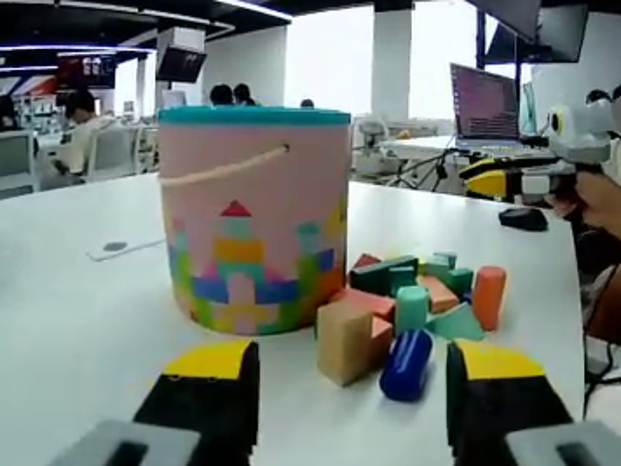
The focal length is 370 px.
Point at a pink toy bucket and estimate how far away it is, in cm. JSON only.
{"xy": [255, 178], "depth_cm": 28.5}
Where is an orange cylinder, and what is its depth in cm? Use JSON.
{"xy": [487, 297], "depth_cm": 31.8}
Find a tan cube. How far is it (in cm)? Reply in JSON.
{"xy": [344, 327], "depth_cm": 24.1}
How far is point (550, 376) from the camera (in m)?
0.244
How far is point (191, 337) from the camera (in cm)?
29.6
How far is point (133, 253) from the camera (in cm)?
46.6
